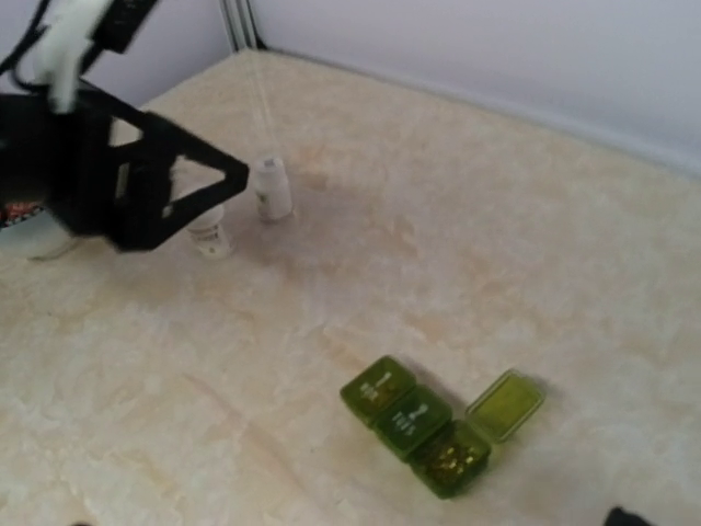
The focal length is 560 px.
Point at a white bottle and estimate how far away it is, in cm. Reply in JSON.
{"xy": [271, 183], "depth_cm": 46.0}
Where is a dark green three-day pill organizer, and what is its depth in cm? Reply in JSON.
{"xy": [446, 449], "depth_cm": 28.9}
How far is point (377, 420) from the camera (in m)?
0.30
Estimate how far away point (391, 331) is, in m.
0.38
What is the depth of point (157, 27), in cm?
72.8
